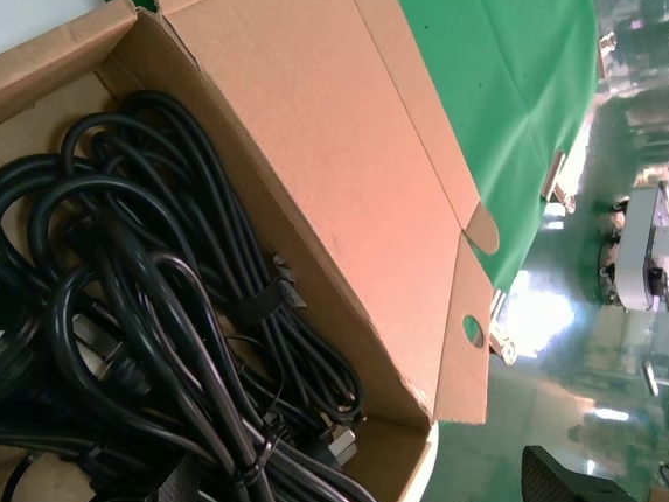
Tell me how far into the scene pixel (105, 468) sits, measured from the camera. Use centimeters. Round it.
The depth of pixel (105, 468) is 16 centimeters.
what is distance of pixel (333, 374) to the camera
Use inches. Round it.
Relative to the camera, pixel (333, 374) sits at a depth of 9 inches.
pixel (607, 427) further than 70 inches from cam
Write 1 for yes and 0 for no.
1
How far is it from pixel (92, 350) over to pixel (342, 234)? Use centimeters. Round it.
From pixel (92, 350) to pixel (342, 234) it is 11 centimeters.
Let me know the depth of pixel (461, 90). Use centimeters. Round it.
Relative to the camera, pixel (461, 90) sits at a depth of 39 centimeters.
